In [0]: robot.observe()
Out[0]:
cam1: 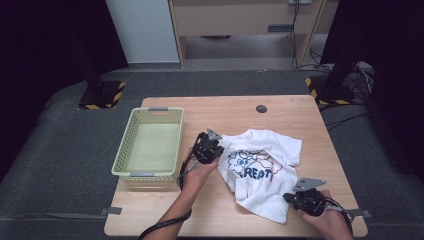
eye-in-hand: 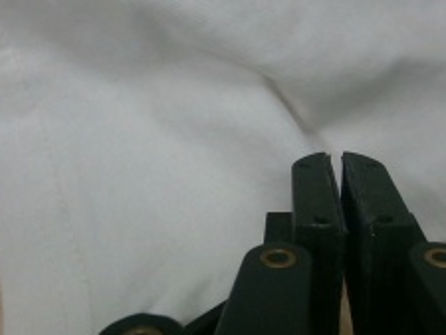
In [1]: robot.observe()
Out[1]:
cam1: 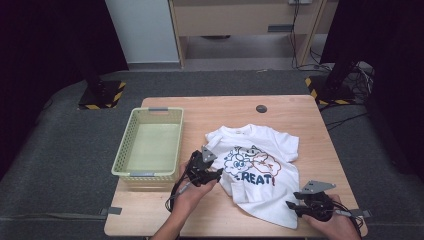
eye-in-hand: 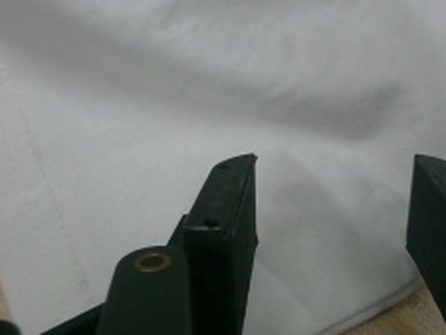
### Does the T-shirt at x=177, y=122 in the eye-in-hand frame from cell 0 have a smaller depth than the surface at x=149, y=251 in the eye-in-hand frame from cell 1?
No

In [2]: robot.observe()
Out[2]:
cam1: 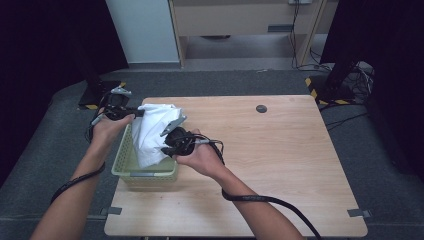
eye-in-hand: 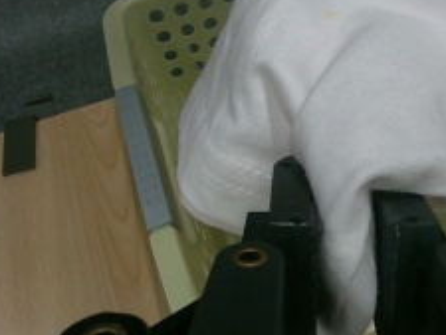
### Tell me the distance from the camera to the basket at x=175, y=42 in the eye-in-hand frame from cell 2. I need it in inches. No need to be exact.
Approx. 11 inches

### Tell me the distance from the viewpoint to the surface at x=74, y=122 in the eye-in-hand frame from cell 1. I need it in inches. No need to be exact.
Approx. 6 inches

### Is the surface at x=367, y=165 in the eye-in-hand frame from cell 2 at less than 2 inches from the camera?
No

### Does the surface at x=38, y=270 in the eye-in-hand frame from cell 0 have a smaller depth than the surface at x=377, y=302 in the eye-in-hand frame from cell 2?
No

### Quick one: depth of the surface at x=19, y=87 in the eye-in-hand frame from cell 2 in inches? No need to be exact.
Approx. 49 inches

